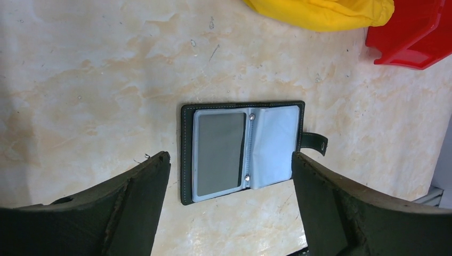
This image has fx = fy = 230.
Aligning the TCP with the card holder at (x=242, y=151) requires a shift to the right.
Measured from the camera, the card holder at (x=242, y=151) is 9.9 inches away.
